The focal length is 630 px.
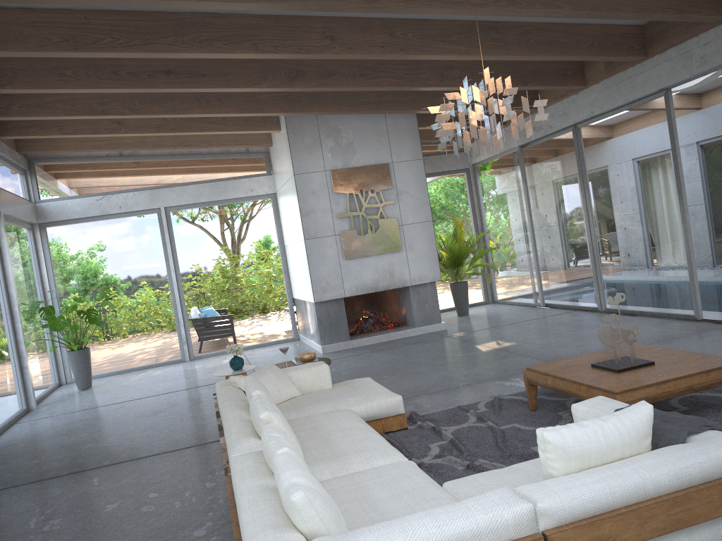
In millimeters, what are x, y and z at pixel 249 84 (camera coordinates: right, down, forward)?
(-1288, -2155, 7254)

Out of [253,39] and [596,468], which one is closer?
[596,468]

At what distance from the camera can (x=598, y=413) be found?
118 inches

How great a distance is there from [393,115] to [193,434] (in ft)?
19.1

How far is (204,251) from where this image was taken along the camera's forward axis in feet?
35.9

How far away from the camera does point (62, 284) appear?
1035 cm

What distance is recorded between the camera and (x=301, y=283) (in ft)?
33.1

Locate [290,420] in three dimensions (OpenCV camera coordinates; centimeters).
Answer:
(-50, 107, 446)

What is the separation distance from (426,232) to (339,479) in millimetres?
6848

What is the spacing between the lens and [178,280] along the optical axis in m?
10.8

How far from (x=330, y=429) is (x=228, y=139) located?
7.47 m

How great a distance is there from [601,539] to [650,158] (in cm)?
665

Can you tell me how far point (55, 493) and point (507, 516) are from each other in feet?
12.7

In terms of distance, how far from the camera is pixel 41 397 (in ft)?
29.7

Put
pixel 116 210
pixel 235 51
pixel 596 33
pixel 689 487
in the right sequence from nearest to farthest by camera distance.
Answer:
pixel 689 487
pixel 235 51
pixel 596 33
pixel 116 210

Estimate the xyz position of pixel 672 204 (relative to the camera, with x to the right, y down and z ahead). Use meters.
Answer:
(3.73, -0.79, 7.48)

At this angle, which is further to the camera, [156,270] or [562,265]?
[156,270]

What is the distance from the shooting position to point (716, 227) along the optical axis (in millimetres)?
12120

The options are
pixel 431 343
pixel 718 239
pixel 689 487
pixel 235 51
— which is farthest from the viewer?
pixel 718 239

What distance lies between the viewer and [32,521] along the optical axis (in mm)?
4138

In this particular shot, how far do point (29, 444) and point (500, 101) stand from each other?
566cm

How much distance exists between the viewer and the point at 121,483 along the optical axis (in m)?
4.65

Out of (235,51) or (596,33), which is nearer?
(235,51)
